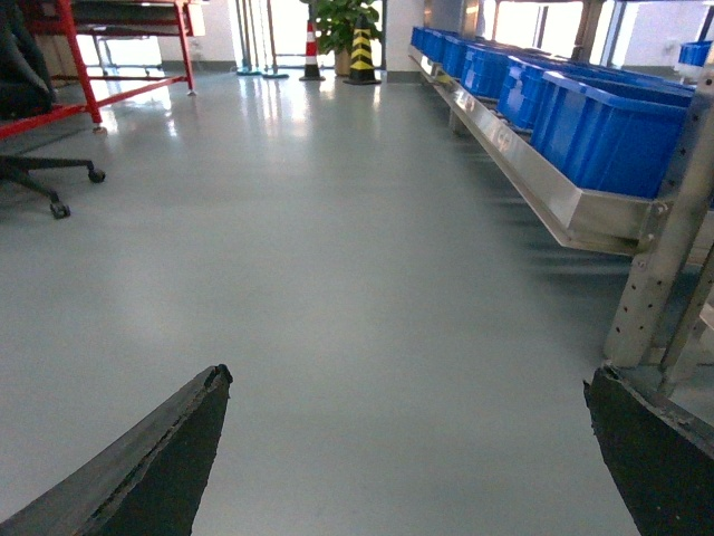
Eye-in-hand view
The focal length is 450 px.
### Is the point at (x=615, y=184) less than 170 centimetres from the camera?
yep

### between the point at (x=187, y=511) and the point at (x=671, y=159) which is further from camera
The point at (x=671, y=159) is deeper.

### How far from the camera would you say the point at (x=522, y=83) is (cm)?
Around 122.4 centimetres.

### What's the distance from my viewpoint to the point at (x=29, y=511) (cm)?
Its depth is about 6.4 centimetres.

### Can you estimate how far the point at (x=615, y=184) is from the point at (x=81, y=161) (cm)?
approx 197.6 centimetres

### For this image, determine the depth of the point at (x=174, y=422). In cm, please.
8.1 centimetres.

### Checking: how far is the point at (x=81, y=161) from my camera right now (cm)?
It's roughly 186.4 centimetres from the lens.

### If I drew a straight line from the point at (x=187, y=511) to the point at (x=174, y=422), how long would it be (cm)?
My estimate is 2.0 centimetres.

